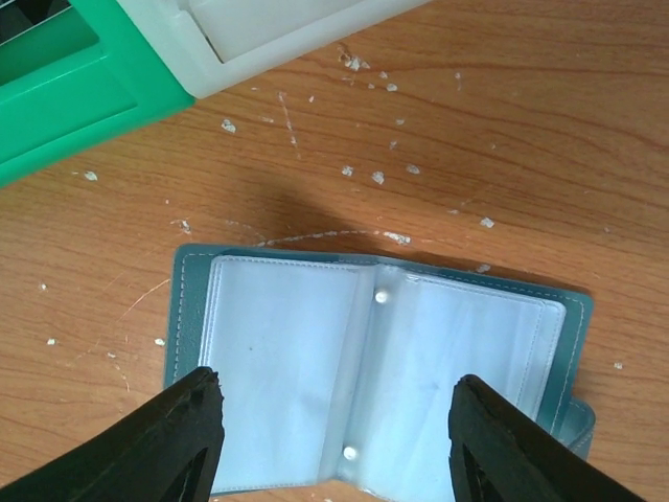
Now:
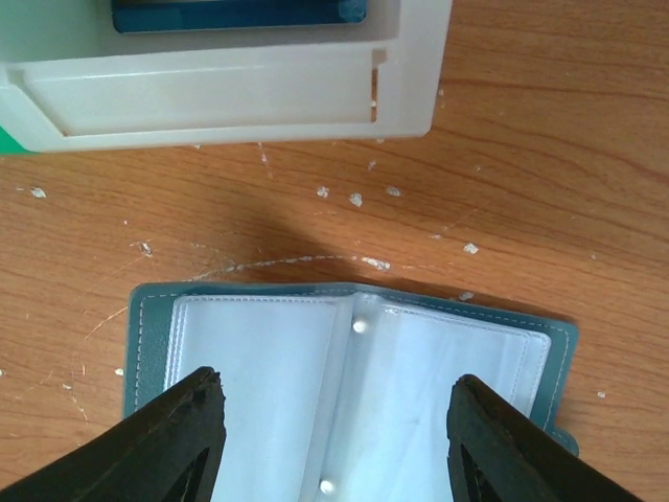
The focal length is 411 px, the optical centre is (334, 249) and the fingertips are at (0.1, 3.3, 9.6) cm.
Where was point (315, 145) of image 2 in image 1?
[340, 128]
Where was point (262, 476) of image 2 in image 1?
[288, 438]
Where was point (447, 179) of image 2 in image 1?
[464, 157]
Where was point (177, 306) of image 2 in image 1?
[214, 265]
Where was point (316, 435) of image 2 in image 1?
[339, 400]
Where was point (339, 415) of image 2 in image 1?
[361, 382]
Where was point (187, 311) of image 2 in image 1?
[222, 270]
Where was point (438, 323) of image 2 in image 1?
[456, 291]
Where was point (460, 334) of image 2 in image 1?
[477, 301]
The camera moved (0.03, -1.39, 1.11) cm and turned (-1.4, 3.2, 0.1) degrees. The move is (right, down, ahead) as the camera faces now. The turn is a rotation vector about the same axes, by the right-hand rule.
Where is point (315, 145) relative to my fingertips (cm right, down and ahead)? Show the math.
Match in image 1: (340, 128)
Lens distortion: small
Corrected for the turn = (340, 128) rotated by (1.4, -3.2, -0.1) degrees = (317, 117)
Disparity in y = 117 − 145 = -28 px
Pixels from centre = 117 − 249 = -132 px
Depth = (focal length × move down − pixels from centre × move ahead) / disparity = (411 × (-1.39) − (-132) × 1.11) / (-28) = (-571.29 − (-146.52)) / (-28) = -424.77 / (-28) = 15.2 cm
Right of the camera = (x − centre x) × depth / focal length = (315 − 334) × 15.2 / 411 = -0.7 cm
Down from the camera = (y − centre y) × depth / focal length = (145 − 249) × 15.2 / 411 = -3.8 cm
Offset = (right, down, depth) − fingertips = (-0.7, -3.8, 15.2) − (0.1, 3.3, 9.6) = (-0.8, -7.1, 5.6) cm
Between the fingers? no
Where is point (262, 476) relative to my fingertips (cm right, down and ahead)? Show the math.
Match in image 1: (288, 438)
Lens distortion: small
Corrected for the turn = (288, 438) rotated by (1.4, -3.2, -0.1) degrees = (266, 427)
Disparity in y = 427 − 476 = -49 px
Pixels from centre = 427 − 249 = 178 px
Depth = (focal length × move down − pixels from centre × move ahead) / disparity = (411 × (-1.39) − 178 × 1.11) / (-49) = (-571.29 − 197.58) / (-49) = -768.87 / (-49) = 15.7 cm
Right of the camera = (x − centre x) × depth / focal length = (262 − 334) × 15.7 / 411 = -2.8 cm
Down from the camera = (y − centre y) × depth / focal length = (476 − 249) × 15.7 / 411 = 8.7 cm
Offset = (right, down, depth) − fingertips = (-2.8, 8.7, 15.7) − (0.1, 3.3, 9.6) = (-2.9, 5.4, 6.1) cm
Between the fingers? no
